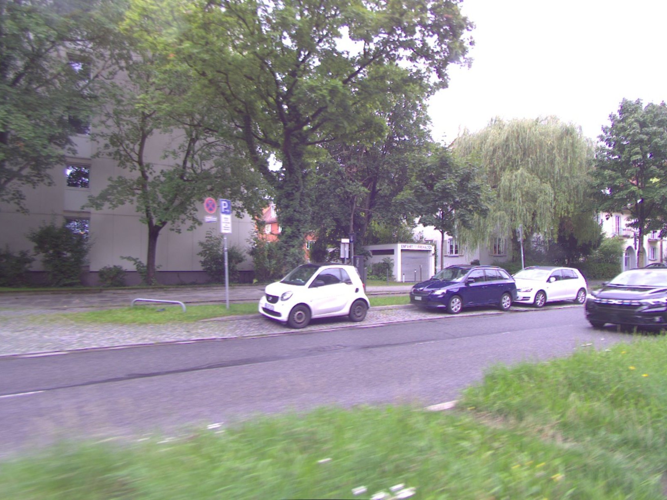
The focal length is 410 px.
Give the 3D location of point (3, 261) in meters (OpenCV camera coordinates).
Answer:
(-13.88, 0.44, 17.10)

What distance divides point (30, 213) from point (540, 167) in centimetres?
3003

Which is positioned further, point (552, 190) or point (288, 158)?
point (552, 190)

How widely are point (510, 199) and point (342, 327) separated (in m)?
21.0

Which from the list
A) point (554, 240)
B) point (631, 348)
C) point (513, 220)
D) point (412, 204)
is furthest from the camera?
point (554, 240)

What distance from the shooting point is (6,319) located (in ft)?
31.7

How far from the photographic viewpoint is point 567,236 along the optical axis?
32.4m

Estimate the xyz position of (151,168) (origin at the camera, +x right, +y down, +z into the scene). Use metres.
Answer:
(-9.29, -3.99, 20.83)

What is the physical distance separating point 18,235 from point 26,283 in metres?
3.05

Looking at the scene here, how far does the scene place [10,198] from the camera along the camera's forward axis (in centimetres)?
1905

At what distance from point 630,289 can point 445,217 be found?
7.55 meters

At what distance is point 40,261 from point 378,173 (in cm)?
2089

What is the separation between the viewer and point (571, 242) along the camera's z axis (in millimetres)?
32727

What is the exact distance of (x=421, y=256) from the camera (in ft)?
101

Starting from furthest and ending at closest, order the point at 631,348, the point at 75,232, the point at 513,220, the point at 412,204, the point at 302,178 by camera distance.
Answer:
1. the point at 513,220
2. the point at 75,232
3. the point at 412,204
4. the point at 302,178
5. the point at 631,348

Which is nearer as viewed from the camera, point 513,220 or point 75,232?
point 75,232

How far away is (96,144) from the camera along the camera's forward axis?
19339 mm

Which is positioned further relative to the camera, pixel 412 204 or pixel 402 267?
pixel 402 267

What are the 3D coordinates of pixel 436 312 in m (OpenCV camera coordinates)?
(3.10, 1.81, 12.44)

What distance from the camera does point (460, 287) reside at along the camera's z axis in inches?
516

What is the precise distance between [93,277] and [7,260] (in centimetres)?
341

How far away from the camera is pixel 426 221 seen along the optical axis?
606 inches

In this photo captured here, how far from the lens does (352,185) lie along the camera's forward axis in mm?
26742
